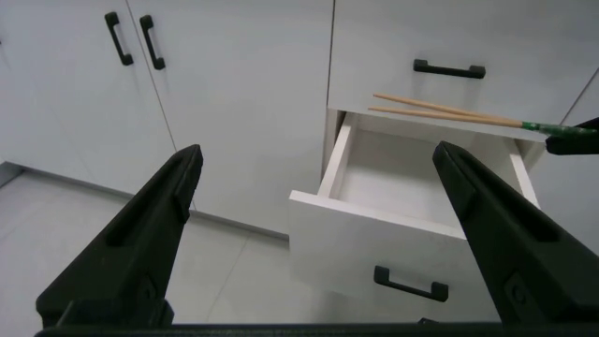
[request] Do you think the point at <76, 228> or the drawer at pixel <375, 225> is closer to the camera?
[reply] drawer at pixel <375, 225>
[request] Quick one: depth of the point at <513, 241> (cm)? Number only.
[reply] 8
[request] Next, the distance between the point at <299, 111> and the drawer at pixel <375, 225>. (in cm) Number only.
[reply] 30
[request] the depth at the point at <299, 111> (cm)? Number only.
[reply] 60
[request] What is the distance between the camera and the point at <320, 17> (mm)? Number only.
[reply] 476
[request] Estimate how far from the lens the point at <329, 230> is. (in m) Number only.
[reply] 0.42
